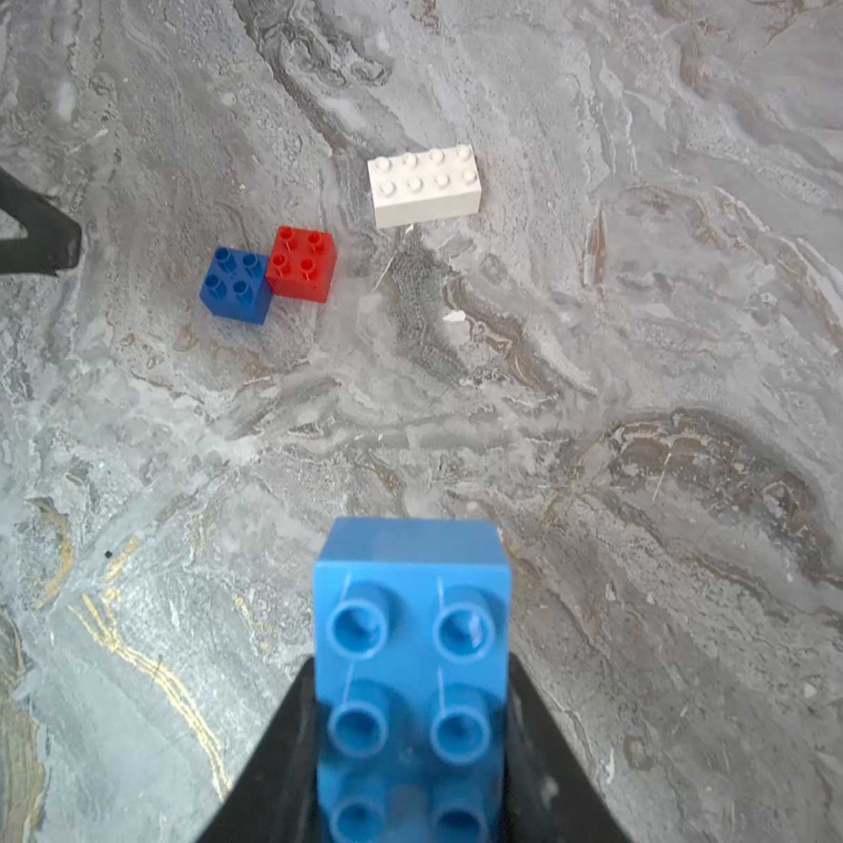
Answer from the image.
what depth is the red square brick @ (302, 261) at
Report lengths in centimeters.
Depth: 26.2 centimeters.
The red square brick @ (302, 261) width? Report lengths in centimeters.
Just about 3.5 centimeters.
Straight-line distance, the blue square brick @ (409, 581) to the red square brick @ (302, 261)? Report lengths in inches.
About 8.7 inches.
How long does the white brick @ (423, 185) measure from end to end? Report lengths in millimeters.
About 63 millimeters, I think.
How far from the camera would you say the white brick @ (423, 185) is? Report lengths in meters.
The white brick @ (423, 185) sits about 0.278 meters away.
